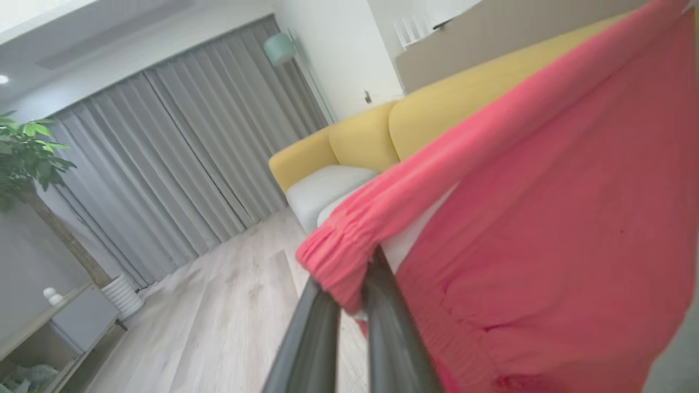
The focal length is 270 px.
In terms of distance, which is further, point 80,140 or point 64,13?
point 80,140

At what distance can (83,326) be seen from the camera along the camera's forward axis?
1725 mm

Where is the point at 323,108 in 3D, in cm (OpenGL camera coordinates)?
(-31.9, 120.5, -322.9)

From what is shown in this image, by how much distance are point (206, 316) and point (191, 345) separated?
25.0 cm

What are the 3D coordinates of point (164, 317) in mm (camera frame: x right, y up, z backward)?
(-1413, -837, -1999)

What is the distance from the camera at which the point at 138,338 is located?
187.0 centimetres

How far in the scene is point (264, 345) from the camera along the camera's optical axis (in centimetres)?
120.9

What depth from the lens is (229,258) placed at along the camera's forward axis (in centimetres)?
255.9

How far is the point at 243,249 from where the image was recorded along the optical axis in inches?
102.34

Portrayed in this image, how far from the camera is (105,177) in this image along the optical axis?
271.6cm

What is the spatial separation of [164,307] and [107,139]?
1.870 meters

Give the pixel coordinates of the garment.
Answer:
(546, 230)

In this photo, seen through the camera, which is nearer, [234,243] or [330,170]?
[330,170]

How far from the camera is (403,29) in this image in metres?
1.519

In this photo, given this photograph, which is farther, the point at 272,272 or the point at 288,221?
the point at 288,221

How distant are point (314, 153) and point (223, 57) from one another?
1.586m

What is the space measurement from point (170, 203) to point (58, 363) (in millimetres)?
1737

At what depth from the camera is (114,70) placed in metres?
2.547
